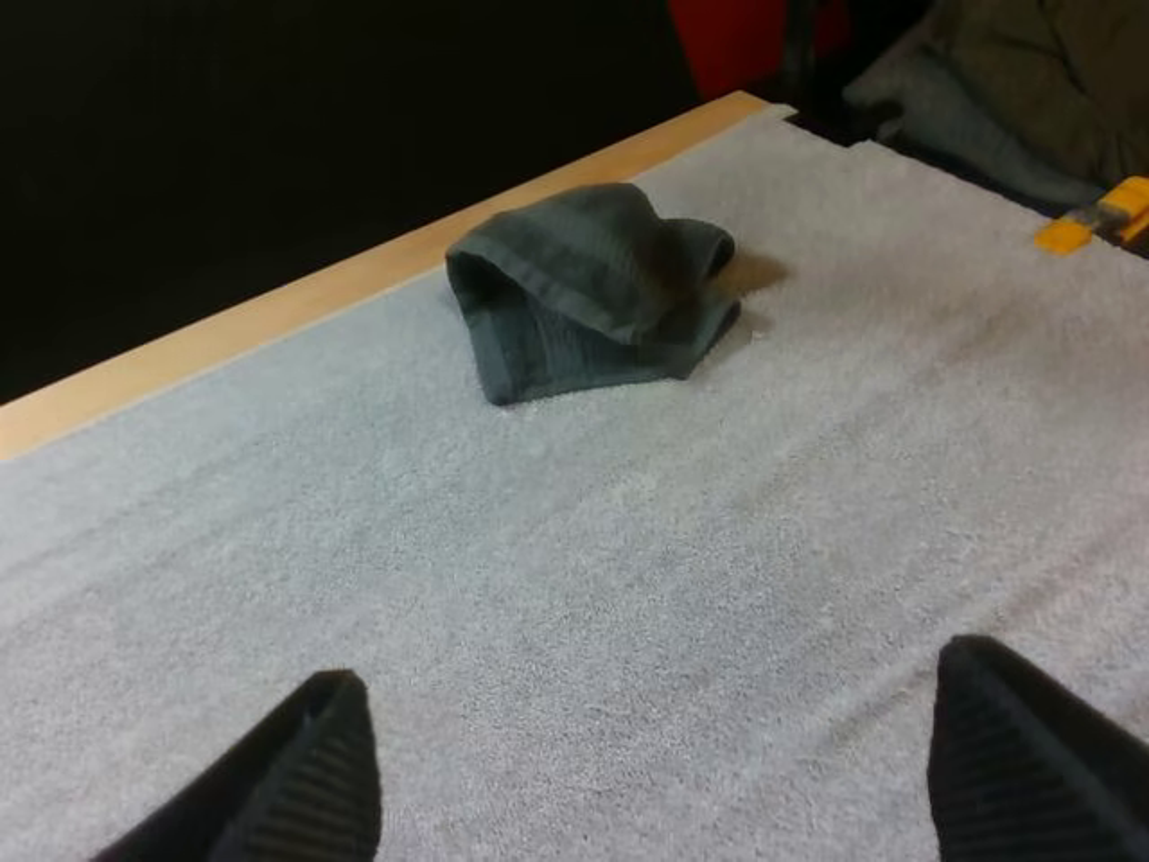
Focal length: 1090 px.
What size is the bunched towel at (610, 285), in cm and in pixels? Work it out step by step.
True size ≈ 16.8 cm
Edges: (461, 309), (723, 268)
Size in pixels = √((723 - 461)² + (309 - 268)²) = 265 px
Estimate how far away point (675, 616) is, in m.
0.487
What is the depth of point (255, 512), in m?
0.545
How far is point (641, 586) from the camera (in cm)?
50.1
